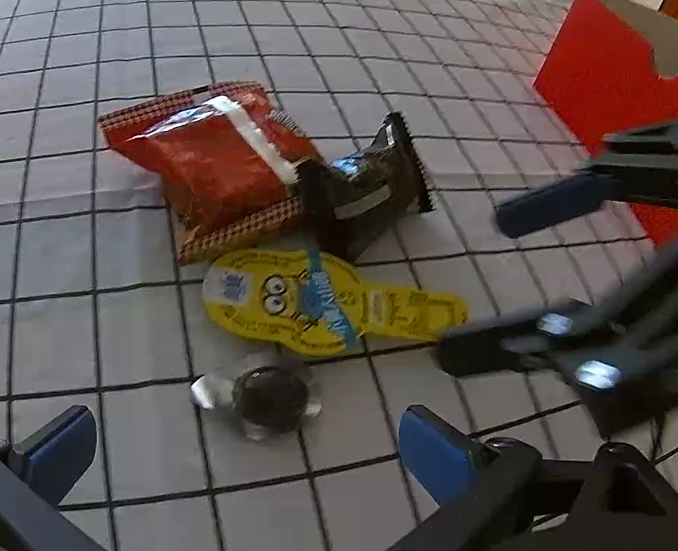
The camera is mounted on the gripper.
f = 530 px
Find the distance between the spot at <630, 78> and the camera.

328 mm

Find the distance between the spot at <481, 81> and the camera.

404 mm

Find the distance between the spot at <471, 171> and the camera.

326 mm

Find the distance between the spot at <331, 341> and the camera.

221 mm

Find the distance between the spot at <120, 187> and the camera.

252 mm

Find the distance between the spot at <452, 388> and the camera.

232 mm

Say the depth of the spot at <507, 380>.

241 mm

